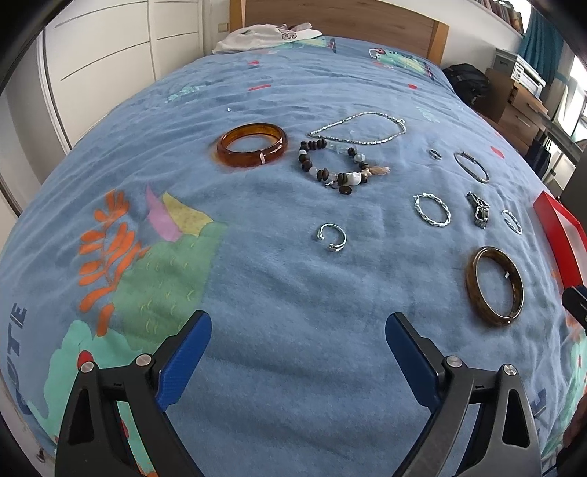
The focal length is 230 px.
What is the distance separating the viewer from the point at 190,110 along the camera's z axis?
28.2 centimetres

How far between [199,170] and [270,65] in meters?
0.558

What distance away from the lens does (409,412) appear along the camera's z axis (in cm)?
9.6

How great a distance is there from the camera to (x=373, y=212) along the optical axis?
0.585ft

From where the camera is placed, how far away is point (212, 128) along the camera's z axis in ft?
0.791

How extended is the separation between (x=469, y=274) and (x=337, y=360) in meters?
0.128

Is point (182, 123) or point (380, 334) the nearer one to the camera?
point (380, 334)

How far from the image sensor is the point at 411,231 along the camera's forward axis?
16.9 cm

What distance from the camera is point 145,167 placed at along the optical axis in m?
0.197

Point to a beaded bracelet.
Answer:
(335, 163)

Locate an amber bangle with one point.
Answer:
(252, 144)

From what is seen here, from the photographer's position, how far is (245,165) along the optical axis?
0.201m

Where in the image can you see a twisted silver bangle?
(432, 210)

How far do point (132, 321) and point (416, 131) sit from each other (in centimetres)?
41.1

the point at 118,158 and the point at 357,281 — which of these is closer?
the point at 357,281

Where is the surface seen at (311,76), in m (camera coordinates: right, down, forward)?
(0.031, -0.403, 0.413)

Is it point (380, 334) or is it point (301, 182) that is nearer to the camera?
point (380, 334)

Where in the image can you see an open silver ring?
(331, 236)

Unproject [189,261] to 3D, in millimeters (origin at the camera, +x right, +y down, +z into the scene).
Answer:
(-75, 8, 145)

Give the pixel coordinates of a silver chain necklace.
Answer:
[361,128]

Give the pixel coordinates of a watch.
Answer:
[478,210]

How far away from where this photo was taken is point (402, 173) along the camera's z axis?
0.208m

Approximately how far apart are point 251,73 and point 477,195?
0.553 m
